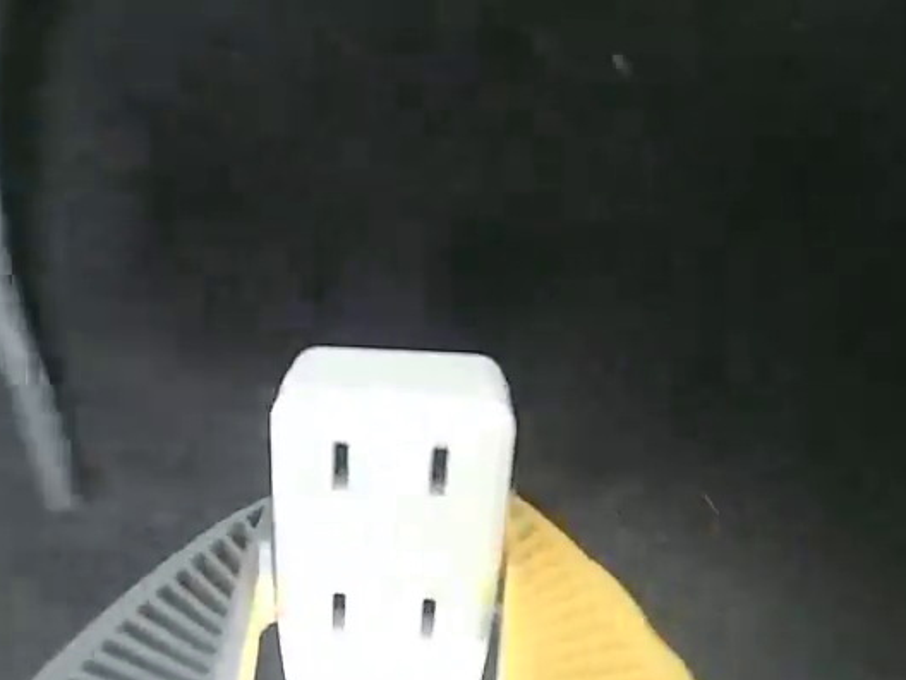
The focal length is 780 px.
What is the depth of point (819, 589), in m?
0.152
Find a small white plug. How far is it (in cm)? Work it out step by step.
Location: (390, 438)
Opposite edges: (275, 531), (501, 541)
Span in pixels = √((501 - 275)² + (541 - 531)²) = 226 px
Physical span ≈ 3.2 cm
Depth = focal length × physical span / span in pixels = 780 × 3.2 / 226 = 11.0 cm
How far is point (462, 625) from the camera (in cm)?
11.4
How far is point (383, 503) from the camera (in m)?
0.107
